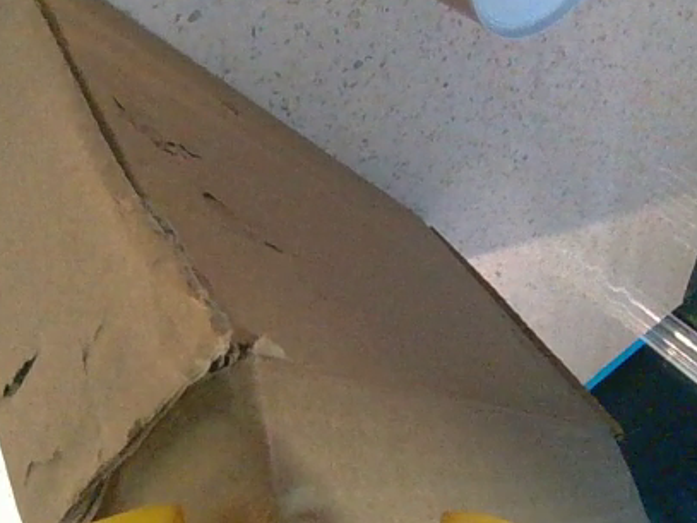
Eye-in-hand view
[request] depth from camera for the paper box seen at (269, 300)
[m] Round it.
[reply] The depth of the paper box seen at (269, 300) is 0.12 m.
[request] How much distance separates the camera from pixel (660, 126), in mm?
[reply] In camera coordinates, pixel (660, 126) has a depth of 523 mm.
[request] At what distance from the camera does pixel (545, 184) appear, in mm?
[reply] Pixel (545, 184) lies at roughly 470 mm from the camera.
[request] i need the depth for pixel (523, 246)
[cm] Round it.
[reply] The depth of pixel (523, 246) is 51 cm.
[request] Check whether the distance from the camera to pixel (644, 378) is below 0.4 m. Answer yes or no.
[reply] No.
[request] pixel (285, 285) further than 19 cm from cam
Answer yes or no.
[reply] No.
